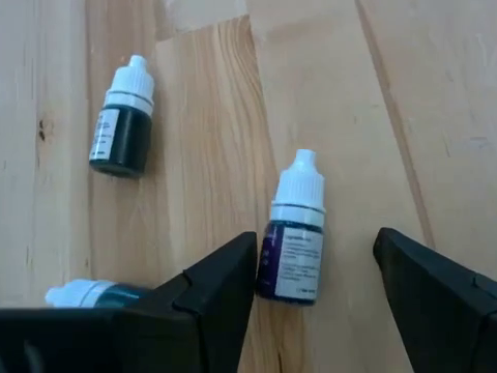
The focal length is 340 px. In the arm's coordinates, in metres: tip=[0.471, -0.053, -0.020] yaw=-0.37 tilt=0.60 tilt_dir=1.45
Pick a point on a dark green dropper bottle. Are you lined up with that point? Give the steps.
Dark green dropper bottle: pixel (122, 114)
Where the gripper would land if it went straight down: (320, 248)
Offset right in the image ≈ -0.063 m
Offset up in the image ≈ 0.042 m
Image right, in the arm's axes = (cos(yaw), sin(yaw)) = (cos(-0.37), sin(-0.37)) = (0.932, -0.362)
Image up, in the arm's axes = (-sin(yaw), cos(yaw)) = (0.362, 0.932)
Move = offset right × image right + offset up × image up = -0.063 × (0.932, -0.362) + 0.042 × (0.362, 0.932) = (-0.044, 0.062) m
New position = tip + move = (0.471, -0.053) + (-0.044, 0.062) = (0.427, 0.009) m
Distance to move = √((-0.044)² + 0.062²) = 0.076 m
Lined up (within 0.02 m)? 0.076 ≥ 0.02, so no
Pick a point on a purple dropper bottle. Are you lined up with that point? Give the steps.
Purple dropper bottle: pixel (293, 244)
Where the gripper would land if it went straight down: (320, 248)
Offset right in the image ≈ -0.006 m
Offset up in the image ≈ 0.000 m
Image right, in the arm's axes = (cos(yaw), sin(yaw)) = (cos(-0.37), sin(-0.37)) = (0.932, -0.362)
Image up, in the arm's axes = (-sin(yaw), cos(yaw)) = (0.362, 0.932)
Move = offset right × image right + offset up × image up = -0.006 × (0.932, -0.362) + 0.000 × (0.362, 0.932) = (-0.006, 0.002) m
New position = tip + move = (0.471, -0.053) + (-0.006, 0.002) = (0.465, -0.051) m
Distance to move = √((-0.006)² + 0.002²) = 0.006 m
Lined up (within 0.02 m)? 0.006 < 0.02, so yes
